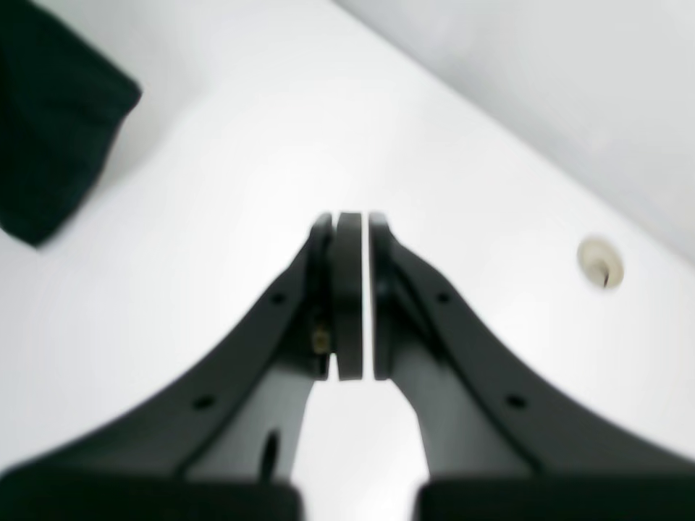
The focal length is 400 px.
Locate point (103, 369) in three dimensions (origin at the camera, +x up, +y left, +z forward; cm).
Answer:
(-8.4, 18.8, 31.2)

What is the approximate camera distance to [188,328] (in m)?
0.334

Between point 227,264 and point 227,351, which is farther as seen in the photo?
point 227,264

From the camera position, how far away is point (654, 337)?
447mm

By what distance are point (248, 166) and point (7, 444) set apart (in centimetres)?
28.2

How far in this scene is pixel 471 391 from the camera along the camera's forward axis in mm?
61

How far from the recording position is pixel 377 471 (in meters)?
0.339

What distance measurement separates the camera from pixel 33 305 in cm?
31.3

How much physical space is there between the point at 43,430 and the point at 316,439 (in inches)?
7.92

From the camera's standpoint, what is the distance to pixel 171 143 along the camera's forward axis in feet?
1.218

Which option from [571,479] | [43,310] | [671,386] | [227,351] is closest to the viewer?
[571,479]

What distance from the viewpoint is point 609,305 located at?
17.42 inches

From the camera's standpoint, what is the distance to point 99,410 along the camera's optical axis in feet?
0.998

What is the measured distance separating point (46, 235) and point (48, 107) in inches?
3.92

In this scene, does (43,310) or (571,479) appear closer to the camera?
(571,479)

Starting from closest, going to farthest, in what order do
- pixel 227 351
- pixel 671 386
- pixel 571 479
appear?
1. pixel 571 479
2. pixel 227 351
3. pixel 671 386

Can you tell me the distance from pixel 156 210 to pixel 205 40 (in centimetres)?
18.9

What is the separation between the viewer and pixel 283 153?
395mm

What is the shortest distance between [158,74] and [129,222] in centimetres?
15.2

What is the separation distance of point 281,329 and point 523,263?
1.335 ft

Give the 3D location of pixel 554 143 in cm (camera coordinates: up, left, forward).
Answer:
(15.3, -27.2, 50.8)

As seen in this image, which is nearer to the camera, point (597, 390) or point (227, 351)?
point (227, 351)

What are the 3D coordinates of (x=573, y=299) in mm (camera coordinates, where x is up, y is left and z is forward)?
(-44, -253, 432)
